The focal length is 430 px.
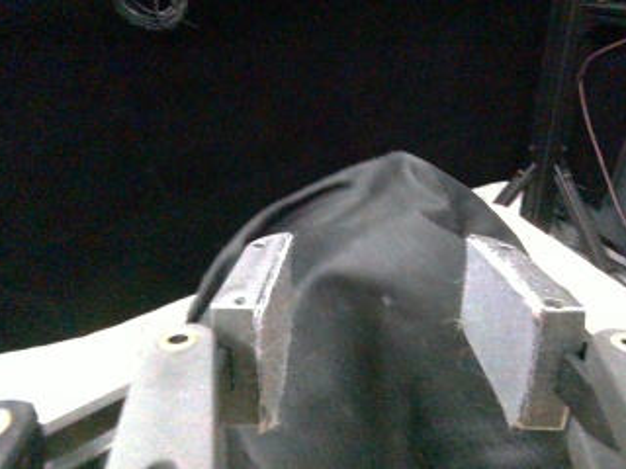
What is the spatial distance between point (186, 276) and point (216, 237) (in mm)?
151

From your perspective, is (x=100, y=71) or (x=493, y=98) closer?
(x=100, y=71)

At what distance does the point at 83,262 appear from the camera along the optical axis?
1120mm

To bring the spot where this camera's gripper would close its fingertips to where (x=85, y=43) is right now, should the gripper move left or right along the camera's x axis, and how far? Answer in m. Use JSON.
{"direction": "left", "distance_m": 0.462}

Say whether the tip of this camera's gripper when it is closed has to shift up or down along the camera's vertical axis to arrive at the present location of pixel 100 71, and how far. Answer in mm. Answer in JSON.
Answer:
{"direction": "up", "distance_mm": 342}

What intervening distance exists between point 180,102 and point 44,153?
31.4 cm

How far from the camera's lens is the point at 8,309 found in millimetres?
1134

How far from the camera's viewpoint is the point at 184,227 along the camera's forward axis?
1150 millimetres

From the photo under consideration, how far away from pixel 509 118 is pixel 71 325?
1399 mm

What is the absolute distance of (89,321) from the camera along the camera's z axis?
48.30 inches

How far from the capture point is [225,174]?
43.49 inches

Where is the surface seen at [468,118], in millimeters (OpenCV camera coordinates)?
(453, -338, 1211)

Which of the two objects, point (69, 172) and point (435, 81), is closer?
point (69, 172)

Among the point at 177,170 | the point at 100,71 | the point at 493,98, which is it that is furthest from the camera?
the point at 493,98

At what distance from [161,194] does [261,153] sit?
0.269 m

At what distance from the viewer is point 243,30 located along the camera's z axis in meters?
0.923

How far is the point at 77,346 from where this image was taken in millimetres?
1198

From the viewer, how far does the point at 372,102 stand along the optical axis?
3.628 ft

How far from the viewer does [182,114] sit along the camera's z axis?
0.991 m

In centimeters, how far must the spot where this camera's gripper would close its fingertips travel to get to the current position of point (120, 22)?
93.6

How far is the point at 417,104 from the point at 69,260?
99.7 centimetres

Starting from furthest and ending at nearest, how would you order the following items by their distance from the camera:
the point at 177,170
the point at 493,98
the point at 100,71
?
the point at 493,98 > the point at 177,170 > the point at 100,71

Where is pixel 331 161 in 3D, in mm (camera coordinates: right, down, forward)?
(53, -201, 1169)

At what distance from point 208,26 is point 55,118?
376mm

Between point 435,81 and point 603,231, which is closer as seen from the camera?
point 435,81

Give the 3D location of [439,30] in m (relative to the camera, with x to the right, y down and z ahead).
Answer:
(0.319, -0.516, 1.052)

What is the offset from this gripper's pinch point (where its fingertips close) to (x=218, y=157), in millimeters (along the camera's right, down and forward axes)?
(-249, -199, 960)
